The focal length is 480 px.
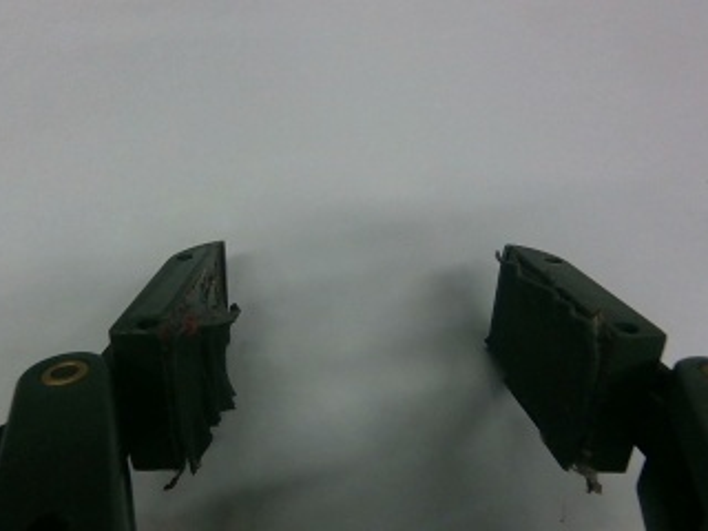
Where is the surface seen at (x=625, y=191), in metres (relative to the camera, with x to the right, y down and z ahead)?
(0.084, -0.023, 0.156)

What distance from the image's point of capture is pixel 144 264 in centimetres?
13.3

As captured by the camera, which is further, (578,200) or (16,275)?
(578,200)

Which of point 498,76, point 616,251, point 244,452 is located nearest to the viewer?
point 244,452

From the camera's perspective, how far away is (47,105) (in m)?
0.15

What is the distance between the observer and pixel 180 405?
0.07m

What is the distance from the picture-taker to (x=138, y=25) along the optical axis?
0.565 ft

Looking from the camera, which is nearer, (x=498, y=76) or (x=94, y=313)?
(x=94, y=313)

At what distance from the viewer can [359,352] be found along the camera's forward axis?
0.13 meters

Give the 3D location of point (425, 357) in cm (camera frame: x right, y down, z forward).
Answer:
(1.9, 2.5, 13.0)

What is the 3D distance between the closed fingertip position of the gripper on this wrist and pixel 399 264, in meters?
0.03

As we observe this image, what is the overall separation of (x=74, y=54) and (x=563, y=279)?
0.18 m

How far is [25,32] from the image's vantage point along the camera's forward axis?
6.59 inches

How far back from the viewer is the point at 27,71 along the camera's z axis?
0.16 meters

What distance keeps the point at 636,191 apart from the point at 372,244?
3.36 inches

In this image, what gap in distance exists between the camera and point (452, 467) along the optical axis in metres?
0.12

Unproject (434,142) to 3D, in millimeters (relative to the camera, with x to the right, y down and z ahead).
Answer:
(26, -40, 158)

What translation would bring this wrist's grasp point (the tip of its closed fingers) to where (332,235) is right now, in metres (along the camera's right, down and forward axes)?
(-0.008, -0.015, 0.029)

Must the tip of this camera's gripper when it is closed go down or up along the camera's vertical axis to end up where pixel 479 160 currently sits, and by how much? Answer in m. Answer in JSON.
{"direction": "up", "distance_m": 0.040}

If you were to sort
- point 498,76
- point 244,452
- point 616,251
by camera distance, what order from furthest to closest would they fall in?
point 498,76
point 616,251
point 244,452

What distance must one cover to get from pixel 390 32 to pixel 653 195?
0.346ft

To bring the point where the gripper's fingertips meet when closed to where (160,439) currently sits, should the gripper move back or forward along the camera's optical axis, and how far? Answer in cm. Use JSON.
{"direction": "back", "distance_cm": 4.2}

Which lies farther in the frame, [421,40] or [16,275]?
[421,40]

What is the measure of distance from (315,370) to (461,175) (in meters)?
0.08

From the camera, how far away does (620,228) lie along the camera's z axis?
0.15m

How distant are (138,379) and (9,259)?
9.4cm

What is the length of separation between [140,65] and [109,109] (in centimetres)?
2.2
